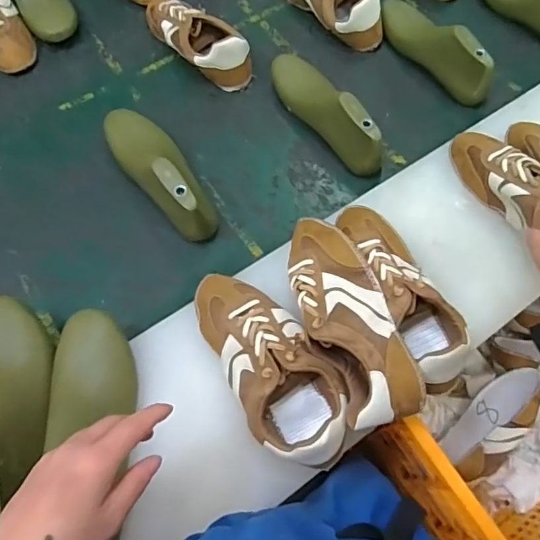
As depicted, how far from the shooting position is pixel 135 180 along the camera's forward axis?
707 mm

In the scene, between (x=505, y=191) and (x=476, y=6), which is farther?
(x=476, y=6)

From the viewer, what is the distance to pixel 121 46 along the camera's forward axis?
0.823m

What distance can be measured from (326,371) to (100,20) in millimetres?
754

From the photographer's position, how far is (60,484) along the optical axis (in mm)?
307

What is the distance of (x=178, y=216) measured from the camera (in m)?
0.647

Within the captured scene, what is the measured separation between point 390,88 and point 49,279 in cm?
61.0

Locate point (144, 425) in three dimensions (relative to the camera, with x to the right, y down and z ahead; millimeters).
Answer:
(-90, 112, 357)

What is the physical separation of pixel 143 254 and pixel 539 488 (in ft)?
2.477

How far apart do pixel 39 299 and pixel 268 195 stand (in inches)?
13.36

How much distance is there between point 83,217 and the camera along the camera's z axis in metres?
0.702

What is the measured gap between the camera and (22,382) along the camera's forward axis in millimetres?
525

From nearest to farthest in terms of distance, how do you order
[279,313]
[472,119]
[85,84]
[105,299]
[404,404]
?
[404,404] → [279,313] → [105,299] → [472,119] → [85,84]

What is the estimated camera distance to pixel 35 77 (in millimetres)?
809

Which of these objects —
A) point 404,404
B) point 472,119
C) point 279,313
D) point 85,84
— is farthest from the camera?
point 85,84

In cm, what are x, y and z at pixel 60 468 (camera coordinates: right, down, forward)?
(-13.1, 12.5, 31.7)

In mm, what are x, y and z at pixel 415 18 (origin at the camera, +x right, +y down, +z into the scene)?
(242, -418, 742)

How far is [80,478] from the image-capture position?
31.1cm

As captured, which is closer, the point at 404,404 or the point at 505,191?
the point at 404,404

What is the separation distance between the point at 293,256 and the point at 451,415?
1.710 ft

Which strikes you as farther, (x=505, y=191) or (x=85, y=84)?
(x=85, y=84)

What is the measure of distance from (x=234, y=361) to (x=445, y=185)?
0.364 m

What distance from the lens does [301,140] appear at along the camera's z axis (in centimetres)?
72.6
